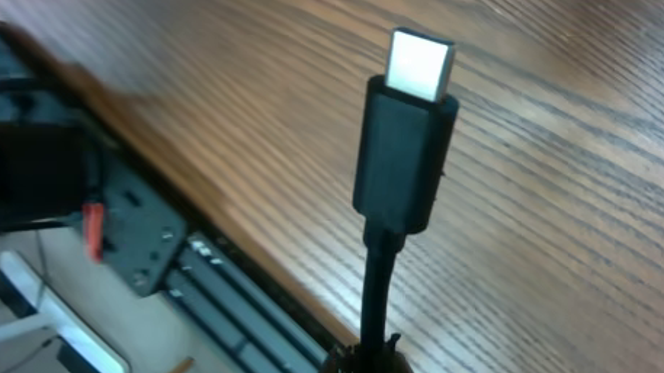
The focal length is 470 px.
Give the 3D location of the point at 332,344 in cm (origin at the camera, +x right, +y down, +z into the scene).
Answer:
(0.1, 9.7, 28.6)

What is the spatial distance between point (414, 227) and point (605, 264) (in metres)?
0.187

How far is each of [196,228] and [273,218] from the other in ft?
0.169

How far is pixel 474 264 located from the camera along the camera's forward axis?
25.2cm

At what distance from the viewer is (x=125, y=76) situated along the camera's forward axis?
1.145 feet

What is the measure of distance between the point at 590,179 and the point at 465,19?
104 millimetres

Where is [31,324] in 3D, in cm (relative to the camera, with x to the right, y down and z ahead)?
(-97.7, 45.3, 161.8)

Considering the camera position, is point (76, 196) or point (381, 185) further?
point (76, 196)

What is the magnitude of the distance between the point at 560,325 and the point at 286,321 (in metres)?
0.156

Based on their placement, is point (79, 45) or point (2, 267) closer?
point (79, 45)

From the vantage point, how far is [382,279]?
0.296 feet

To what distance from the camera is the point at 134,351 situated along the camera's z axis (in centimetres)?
151.2

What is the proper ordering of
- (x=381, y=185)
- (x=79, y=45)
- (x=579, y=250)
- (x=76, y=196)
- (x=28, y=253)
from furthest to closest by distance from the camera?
(x=28, y=253) → (x=79, y=45) → (x=76, y=196) → (x=579, y=250) → (x=381, y=185)

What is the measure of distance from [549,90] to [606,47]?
0.032 m

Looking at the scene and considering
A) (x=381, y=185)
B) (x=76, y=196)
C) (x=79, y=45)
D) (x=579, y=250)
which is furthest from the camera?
(x=79, y=45)

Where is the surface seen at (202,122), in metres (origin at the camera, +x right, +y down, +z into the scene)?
(-0.085, -0.042, 0.324)

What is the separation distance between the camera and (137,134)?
0.350m

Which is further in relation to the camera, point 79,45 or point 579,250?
point 79,45

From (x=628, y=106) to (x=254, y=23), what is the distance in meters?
0.216

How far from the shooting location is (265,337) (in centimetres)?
29.3

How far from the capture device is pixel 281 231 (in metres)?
0.304

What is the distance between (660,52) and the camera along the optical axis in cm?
20.6

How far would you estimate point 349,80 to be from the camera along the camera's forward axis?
0.903ft
